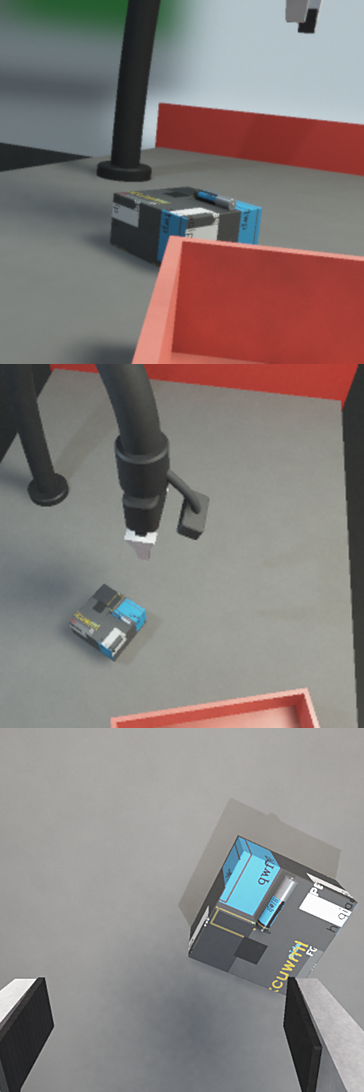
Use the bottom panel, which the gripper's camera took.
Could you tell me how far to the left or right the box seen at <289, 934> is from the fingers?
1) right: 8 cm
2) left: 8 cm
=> 1) right: 8 cm
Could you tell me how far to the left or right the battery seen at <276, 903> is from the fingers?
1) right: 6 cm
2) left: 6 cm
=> 1) right: 6 cm
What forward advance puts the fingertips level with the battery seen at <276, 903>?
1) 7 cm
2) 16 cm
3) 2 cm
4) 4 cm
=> 2) 16 cm
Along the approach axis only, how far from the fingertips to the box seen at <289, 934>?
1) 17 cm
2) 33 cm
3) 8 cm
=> 1) 17 cm
